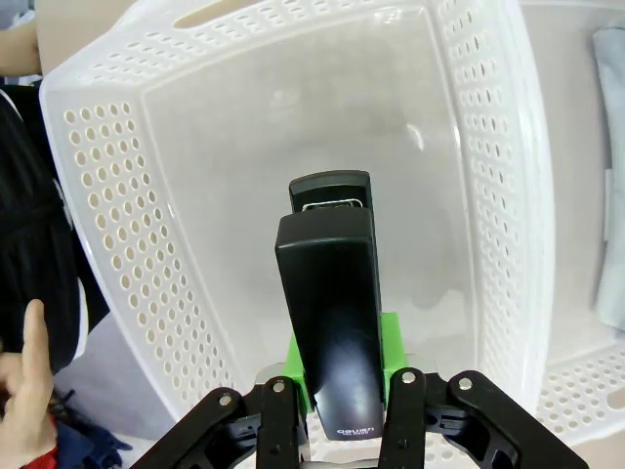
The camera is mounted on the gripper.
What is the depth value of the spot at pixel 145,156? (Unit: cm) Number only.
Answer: 20.2
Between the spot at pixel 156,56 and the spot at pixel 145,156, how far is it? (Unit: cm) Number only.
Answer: 6.7
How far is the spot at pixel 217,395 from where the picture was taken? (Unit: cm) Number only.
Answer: 10.1
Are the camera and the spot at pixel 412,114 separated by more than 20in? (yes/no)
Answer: No
